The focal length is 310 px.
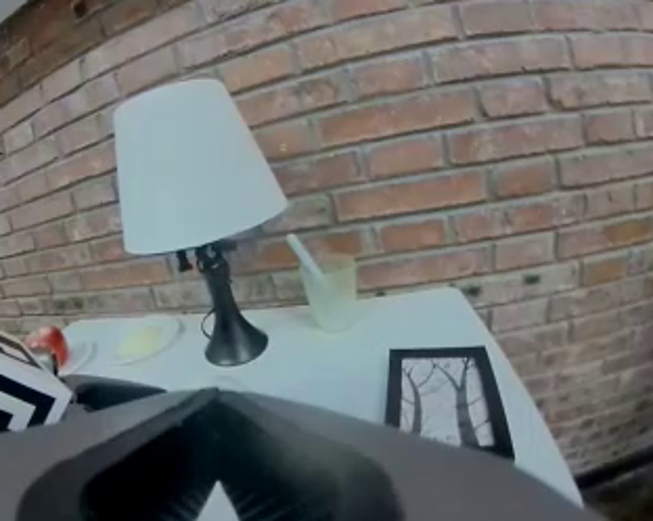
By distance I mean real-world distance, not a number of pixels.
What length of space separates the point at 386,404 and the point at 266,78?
17.26 inches

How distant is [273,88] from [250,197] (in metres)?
0.214

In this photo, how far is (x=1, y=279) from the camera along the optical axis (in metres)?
0.555

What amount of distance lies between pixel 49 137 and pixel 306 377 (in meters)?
0.633

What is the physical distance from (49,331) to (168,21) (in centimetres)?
56.0

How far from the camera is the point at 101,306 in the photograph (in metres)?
0.562

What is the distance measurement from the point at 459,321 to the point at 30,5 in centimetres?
92.8

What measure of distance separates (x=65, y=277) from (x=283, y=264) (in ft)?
1.635

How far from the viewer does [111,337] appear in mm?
498

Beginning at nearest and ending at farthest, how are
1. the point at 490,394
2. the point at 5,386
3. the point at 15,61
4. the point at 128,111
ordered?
1. the point at 5,386
2. the point at 128,111
3. the point at 490,394
4. the point at 15,61

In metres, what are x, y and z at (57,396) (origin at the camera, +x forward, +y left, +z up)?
(0.118, 0.133, -0.075)

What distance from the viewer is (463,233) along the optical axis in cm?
48.8

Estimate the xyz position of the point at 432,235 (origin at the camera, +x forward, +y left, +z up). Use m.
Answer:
(0.490, -0.161, 0.037)

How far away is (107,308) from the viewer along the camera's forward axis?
0.564 metres

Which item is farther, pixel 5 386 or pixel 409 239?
pixel 409 239

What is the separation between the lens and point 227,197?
0.291m

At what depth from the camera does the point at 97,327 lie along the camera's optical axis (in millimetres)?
538

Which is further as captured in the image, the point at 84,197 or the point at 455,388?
the point at 84,197

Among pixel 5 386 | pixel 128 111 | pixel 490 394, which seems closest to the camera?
pixel 5 386

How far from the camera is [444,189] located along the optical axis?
0.465 meters

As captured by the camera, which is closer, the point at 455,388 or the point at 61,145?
the point at 455,388

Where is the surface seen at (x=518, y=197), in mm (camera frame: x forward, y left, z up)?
(467, -292, 89)

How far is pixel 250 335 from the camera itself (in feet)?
1.401
